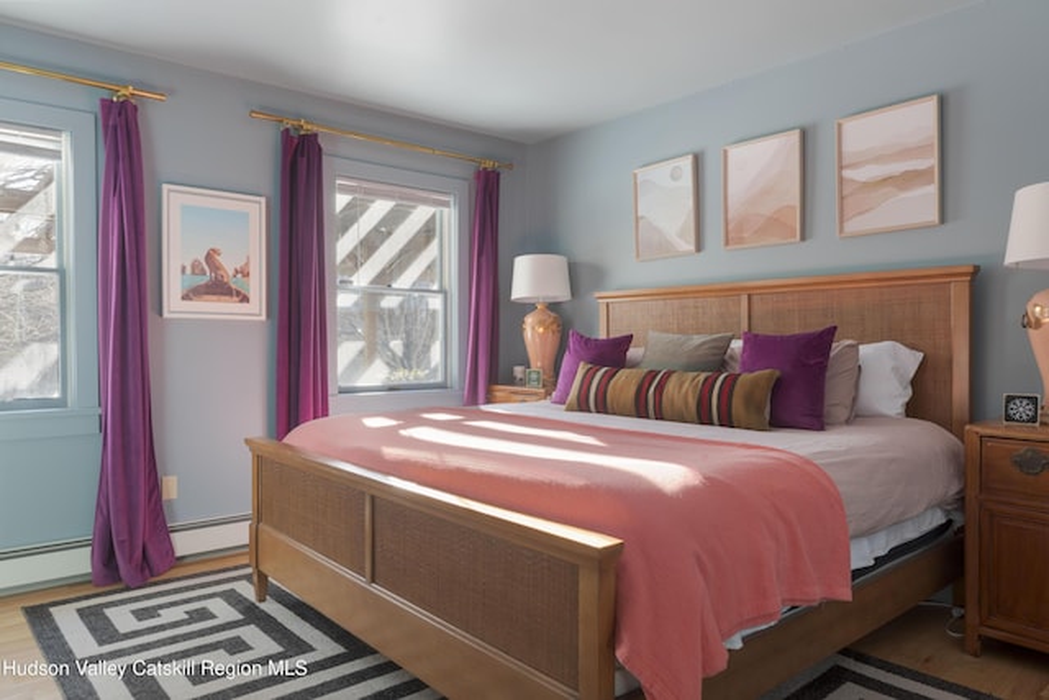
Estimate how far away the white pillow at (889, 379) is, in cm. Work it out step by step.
Endpoints: (889, 340), (889, 417)
Physical span ≈ 31.7 cm
Span in pixels = 417 - 340 = 77 px
Focal length ≈ 710 px
Depth = focal length × physical span / span in pixels = 710 × 31.7 / 77 = 292.3 cm
